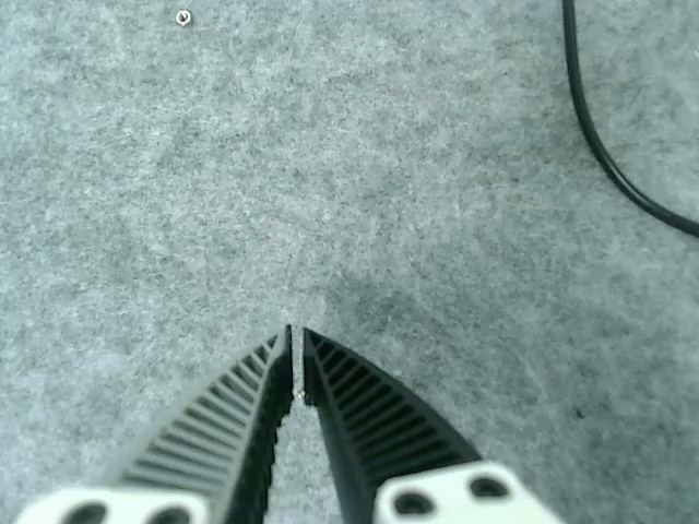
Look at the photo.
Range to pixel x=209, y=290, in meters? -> 0.171 m
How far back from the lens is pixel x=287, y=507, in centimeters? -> 16.6 cm
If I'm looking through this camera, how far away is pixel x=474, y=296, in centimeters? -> 16.4 cm
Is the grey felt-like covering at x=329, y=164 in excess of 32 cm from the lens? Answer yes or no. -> no
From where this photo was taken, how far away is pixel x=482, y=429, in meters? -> 0.165 m
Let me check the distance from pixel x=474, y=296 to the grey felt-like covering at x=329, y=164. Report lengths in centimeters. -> 6.5 cm
